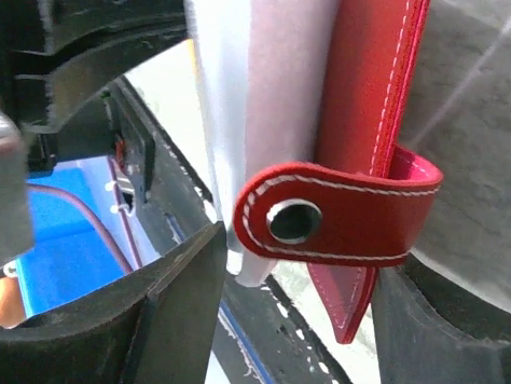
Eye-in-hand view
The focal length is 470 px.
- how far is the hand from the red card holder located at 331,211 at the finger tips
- 2.1 in.
